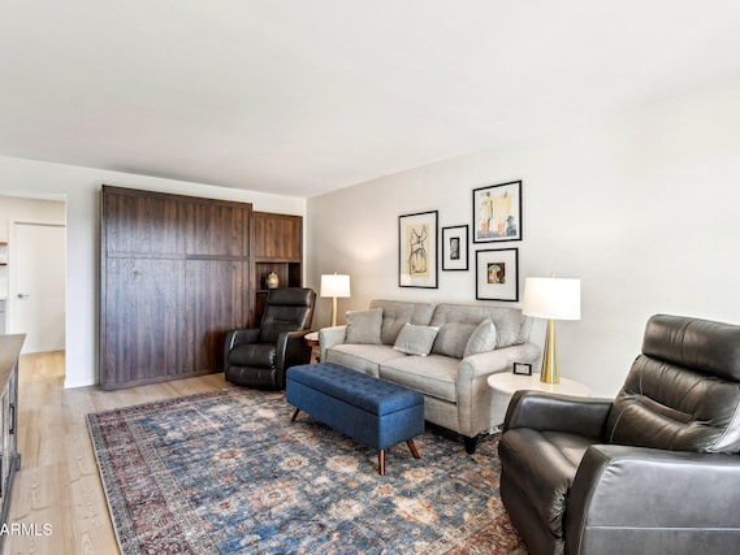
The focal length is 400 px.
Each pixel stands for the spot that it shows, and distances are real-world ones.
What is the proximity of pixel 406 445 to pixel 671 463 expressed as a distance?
181 cm

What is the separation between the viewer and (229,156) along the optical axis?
3.94 m

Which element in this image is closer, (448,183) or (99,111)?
(99,111)

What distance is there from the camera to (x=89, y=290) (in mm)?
4420

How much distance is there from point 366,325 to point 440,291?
84 centimetres

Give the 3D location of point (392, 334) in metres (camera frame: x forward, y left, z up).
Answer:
(4.03, -0.23, -0.58)

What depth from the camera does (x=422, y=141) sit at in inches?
137

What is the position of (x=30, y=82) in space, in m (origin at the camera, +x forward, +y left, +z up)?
(2.43, 2.06, 1.18)

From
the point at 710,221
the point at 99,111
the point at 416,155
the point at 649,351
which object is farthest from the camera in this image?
the point at 416,155

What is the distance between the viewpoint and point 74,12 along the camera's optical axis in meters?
1.78

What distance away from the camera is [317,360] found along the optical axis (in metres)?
4.67

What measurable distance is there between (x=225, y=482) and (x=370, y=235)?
3235mm

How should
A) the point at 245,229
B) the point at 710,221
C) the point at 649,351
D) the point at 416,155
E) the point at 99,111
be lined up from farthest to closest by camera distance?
1. the point at 245,229
2. the point at 416,155
3. the point at 99,111
4. the point at 710,221
5. the point at 649,351

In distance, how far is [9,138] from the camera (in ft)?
11.3

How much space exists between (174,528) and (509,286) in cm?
291

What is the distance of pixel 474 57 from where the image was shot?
213 cm

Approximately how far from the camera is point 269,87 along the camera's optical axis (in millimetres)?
2488

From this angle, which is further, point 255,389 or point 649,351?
point 255,389

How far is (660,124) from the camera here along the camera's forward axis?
8.58 ft

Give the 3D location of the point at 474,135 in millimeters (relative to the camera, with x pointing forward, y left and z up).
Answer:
(3343, -879, 1196)

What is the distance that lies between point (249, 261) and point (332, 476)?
3.36 metres

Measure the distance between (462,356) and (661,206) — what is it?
1.77 metres
